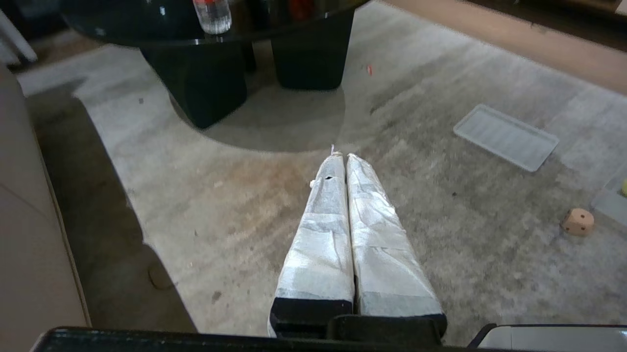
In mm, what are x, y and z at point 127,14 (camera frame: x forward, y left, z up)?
(762, 448, 407)

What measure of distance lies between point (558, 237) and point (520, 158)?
0.888 feet

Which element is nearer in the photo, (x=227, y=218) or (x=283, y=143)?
(x=227, y=218)

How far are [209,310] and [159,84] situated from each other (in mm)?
1017

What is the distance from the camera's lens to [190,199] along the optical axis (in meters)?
0.94

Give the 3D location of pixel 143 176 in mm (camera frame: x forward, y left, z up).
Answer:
(1010, 538, 19)

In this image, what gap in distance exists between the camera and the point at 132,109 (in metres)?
1.24

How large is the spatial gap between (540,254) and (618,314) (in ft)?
0.56

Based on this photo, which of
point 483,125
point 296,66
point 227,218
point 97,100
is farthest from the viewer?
point 97,100

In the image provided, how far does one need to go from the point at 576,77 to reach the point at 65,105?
6.646ft

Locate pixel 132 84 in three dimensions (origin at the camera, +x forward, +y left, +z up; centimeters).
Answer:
(135.1, 77.2, 41.9)

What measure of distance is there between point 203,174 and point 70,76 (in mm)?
981

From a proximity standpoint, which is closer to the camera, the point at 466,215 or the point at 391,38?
the point at 466,215

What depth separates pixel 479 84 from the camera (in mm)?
1209

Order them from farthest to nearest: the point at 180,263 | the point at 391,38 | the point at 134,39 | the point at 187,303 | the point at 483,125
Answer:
the point at 391,38, the point at 483,125, the point at 180,263, the point at 187,303, the point at 134,39

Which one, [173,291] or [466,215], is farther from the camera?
[466,215]

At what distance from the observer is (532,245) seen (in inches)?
30.87

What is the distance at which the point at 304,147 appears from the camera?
104.5cm

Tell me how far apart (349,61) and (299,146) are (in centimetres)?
54.6

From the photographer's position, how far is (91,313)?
74.6cm

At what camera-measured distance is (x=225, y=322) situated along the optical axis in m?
0.71

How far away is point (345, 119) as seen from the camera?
112.1 cm

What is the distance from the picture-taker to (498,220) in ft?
2.73
